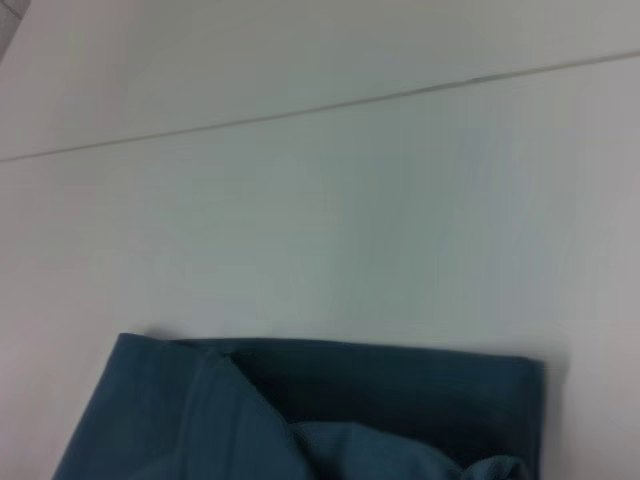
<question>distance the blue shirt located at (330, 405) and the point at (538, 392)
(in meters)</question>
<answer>around 0.093 metres</answer>
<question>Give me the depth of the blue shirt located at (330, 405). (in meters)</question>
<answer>around 0.281 metres</answer>
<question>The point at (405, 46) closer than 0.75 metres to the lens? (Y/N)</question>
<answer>Y</answer>
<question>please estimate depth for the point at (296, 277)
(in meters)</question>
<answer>around 0.329 metres</answer>
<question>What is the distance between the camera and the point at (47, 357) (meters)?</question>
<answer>around 0.413 metres</answer>
